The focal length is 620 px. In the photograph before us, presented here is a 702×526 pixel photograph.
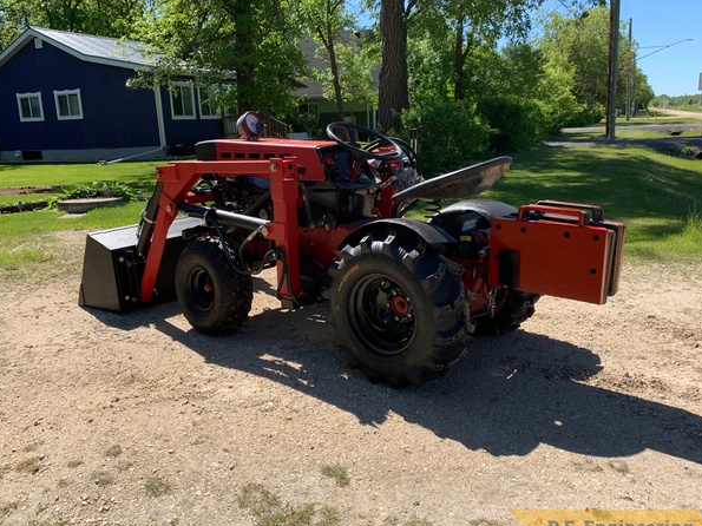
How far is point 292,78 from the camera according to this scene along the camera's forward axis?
19124 millimetres

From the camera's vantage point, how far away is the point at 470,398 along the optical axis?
156 inches

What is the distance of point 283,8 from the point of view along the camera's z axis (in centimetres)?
2175

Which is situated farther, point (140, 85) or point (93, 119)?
point (93, 119)

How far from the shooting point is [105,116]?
24811mm

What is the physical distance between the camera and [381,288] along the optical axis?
4108 millimetres

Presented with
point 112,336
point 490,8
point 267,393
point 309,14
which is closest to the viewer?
point 267,393

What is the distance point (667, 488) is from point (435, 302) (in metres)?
1.48

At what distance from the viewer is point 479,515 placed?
9.16 feet

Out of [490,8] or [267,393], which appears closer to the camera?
[267,393]

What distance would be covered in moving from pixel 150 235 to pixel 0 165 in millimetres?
22789

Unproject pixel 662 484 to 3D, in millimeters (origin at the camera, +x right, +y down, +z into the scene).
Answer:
(1488, 1057, 2997)

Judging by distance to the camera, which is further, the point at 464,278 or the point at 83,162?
the point at 83,162

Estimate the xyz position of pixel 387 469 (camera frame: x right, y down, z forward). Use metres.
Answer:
(0.19, 1.05, 3.18)

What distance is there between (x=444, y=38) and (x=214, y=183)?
44.6 ft

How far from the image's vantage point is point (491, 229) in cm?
395

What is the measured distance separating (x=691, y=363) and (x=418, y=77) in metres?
23.9

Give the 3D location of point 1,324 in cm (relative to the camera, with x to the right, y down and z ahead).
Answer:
(-307, 54, 547)

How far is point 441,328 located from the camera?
3696mm

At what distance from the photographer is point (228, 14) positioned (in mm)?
16949

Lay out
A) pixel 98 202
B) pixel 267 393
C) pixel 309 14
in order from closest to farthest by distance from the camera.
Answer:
pixel 267 393, pixel 98 202, pixel 309 14

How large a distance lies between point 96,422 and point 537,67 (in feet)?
99.0

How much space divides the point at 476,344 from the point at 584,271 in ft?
4.80
